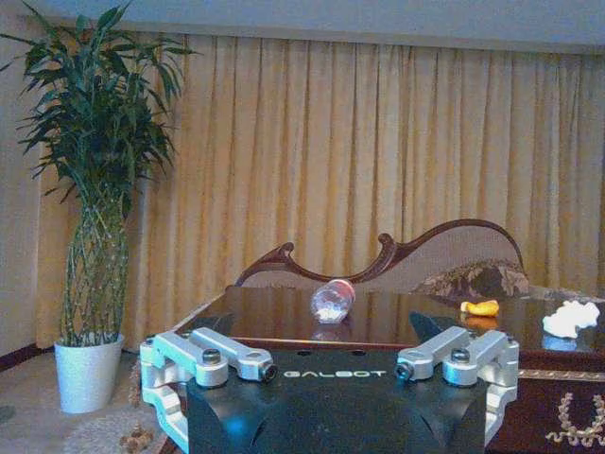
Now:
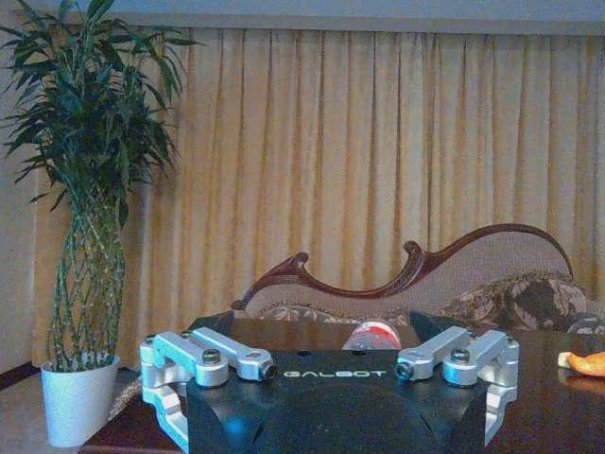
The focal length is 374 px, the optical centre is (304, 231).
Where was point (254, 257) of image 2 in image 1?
[244, 248]
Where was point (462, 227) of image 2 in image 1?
[431, 221]
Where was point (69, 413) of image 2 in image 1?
[81, 383]
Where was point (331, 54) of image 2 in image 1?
[316, 62]
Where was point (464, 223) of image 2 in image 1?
[433, 218]
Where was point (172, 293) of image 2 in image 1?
[168, 280]
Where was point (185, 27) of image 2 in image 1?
[182, 35]
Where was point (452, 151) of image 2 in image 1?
[424, 154]
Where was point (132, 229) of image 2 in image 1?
[134, 220]
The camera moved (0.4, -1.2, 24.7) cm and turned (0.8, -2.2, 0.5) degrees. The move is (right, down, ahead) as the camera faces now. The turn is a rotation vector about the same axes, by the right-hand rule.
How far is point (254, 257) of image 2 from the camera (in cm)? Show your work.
In image 1: (244, 248)
Lens distortion: small
Corrected for the turn = (244, 248) rotated by (-0.8, 2.2, -0.5) degrees = (259, 254)
Shift in x = 259 - 254 = 5 px, too small to triangulate
Depth ≈ 247.4 cm
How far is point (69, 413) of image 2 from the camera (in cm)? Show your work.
In image 1: (81, 383)
Lens distortion: small
Corrected for the turn = (81, 383) rotated by (-0.8, 2.2, -0.5) degrees = (100, 388)
Shift in x = 100 - 69 = 31 px
Pixels from centre = 100 - 304 = -204 px
Depth = (focal length × move right - pixels from centre × move ahead) / shift = (374 × 0.4 - (-204) × 24.7) / 31 = (149.6 - (-5038.8)) / 31 = 5188.4 / 31 = 167.4 cm
